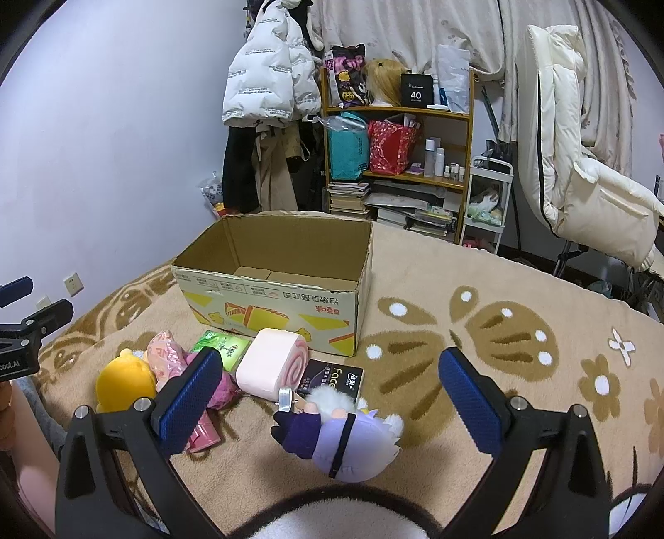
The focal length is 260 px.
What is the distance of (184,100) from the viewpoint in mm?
952

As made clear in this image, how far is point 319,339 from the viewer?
0.970 ft

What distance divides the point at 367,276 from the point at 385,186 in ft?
3.336

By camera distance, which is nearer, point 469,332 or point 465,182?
point 469,332

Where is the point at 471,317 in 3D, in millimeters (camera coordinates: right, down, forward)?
(211, 65, 342)

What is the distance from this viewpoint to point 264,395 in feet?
0.757

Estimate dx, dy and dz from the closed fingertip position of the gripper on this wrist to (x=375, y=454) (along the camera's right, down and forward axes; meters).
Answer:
(0.035, 0.109, 0.040)

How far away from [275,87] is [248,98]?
117 mm

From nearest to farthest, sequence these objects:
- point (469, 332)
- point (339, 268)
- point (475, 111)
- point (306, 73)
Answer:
point (469, 332)
point (339, 268)
point (306, 73)
point (475, 111)

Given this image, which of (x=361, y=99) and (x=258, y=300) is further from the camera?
(x=361, y=99)

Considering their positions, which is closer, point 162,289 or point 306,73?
point 162,289

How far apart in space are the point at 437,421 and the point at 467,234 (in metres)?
1.088

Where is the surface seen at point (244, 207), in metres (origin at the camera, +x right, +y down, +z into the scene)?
(-0.451, -0.352, 1.250)

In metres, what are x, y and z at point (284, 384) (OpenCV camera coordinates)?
(-0.047, 0.110, 0.236)

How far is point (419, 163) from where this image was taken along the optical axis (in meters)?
1.158

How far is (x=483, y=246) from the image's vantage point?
3.744 feet

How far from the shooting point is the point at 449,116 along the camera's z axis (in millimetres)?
867

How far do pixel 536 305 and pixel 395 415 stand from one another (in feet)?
1.089

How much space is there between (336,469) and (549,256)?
63.40 inches

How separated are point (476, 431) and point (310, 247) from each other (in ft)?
1.148

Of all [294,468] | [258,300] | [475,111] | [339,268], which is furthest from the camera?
[475,111]

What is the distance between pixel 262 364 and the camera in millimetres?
244

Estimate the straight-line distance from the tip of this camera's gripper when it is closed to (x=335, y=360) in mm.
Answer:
189

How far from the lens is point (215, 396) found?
0.222 metres

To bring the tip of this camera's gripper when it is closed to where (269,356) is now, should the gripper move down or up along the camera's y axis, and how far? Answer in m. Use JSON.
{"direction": "down", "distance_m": 0.048}

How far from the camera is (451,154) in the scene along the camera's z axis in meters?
1.103

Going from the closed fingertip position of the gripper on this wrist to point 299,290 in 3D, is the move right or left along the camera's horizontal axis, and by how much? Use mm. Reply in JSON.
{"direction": "left", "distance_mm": 32}
